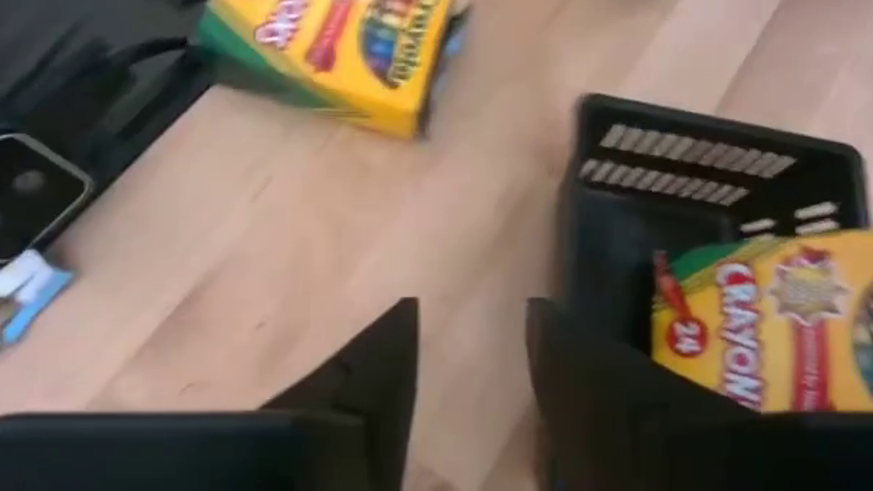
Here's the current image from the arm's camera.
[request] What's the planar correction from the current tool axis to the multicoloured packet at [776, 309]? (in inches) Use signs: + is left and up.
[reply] (-4.1, -0.9)
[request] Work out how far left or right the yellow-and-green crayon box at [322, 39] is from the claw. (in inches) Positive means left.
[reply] 2.3
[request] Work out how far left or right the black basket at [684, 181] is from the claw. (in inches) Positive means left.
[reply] -3.8
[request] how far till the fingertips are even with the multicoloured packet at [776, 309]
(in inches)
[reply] 1.7
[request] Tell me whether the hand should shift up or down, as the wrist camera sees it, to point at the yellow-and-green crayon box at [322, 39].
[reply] up
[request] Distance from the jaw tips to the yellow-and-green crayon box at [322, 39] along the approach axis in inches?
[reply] 4.5
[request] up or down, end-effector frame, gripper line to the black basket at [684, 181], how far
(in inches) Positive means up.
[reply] 0.3
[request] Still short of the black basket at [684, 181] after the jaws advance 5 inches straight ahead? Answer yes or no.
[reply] no
